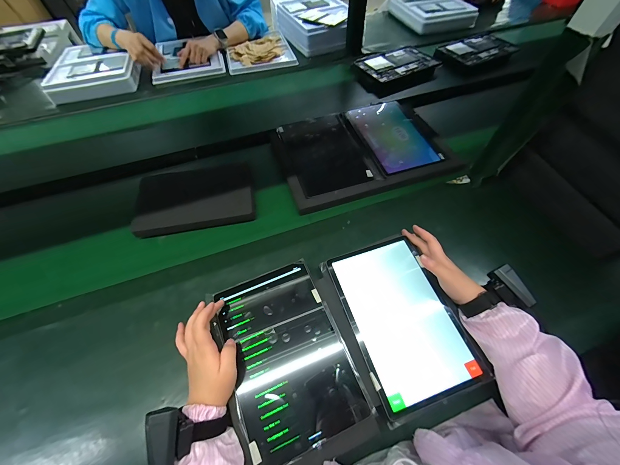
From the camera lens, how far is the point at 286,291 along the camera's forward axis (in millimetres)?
447

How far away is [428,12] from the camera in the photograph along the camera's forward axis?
1.073 metres

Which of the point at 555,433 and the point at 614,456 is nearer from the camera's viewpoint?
the point at 614,456

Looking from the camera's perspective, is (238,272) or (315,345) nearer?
(315,345)

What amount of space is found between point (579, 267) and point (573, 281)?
3.4 centimetres

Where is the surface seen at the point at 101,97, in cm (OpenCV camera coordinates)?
(-68.3, -44.1, 85.4)

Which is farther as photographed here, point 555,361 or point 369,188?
point 369,188

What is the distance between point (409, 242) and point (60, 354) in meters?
0.625

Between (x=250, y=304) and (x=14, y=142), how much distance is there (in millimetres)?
970

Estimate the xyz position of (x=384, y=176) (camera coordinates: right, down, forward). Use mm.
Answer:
(175, -132, 615)

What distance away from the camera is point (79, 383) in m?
0.403

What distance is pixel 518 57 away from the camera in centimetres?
91.0

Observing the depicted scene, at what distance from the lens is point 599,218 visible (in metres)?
0.500

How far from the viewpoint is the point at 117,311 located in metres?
0.460

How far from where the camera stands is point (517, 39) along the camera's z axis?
1125 mm

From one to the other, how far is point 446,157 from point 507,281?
0.358m

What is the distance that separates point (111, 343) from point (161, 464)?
9.10 inches

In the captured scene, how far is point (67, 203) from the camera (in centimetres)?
65.7

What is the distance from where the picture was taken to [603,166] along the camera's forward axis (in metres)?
0.472

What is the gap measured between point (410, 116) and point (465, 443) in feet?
2.373

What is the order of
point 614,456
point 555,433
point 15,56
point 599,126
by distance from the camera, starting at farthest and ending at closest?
point 15,56 > point 599,126 > point 555,433 > point 614,456

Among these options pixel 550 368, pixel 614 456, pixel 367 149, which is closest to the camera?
pixel 614 456

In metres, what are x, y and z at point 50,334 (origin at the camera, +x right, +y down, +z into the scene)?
(-0.434, 0.170, 0.435)
